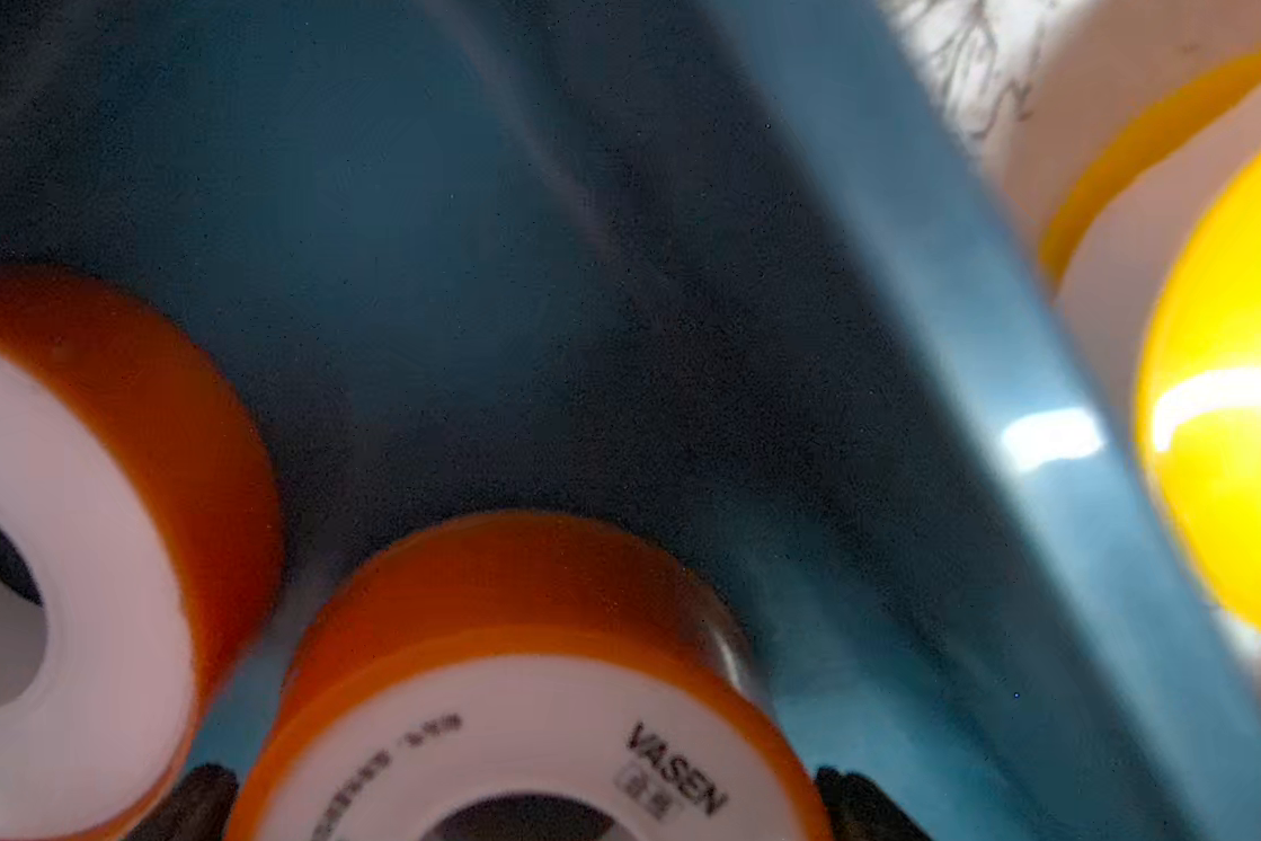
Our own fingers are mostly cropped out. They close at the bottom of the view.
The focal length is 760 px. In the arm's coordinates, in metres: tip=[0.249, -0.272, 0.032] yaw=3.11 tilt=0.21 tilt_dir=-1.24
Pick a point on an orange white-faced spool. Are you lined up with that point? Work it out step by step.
Orange white-faced spool: at (516, 738)
Where the gripper would land: (546, 699)
Gap right in the image ~ -0.001 m
Gap up in the image ~ 0.022 m (measured parallel to the ground, though from here the point appears below the landing spot)
Image right, in the arm's axes = (cos(yaw), sin(yaw)) = (cos(3.11), sin(3.11)) = (-1.000, 0.032)
Image up, in the arm's axes = (-sin(yaw), cos(yaw)) = (-0.032, -1.000)
Move = gap right * image right + gap up * image up = -0.001 * (-1.000, 0.032) + 0.022 * (-0.032, -1.000) = (0.000, -0.022) m
Target = tip + move = (0.249, -0.272) + (0.000, -0.022) = (0.249, -0.294) m
Length of the move = sqrt(0.000**2 + (-0.022)**2) = 0.022 m
Lined up (within 0.02 m)? 0.022 >= 0.02, so no
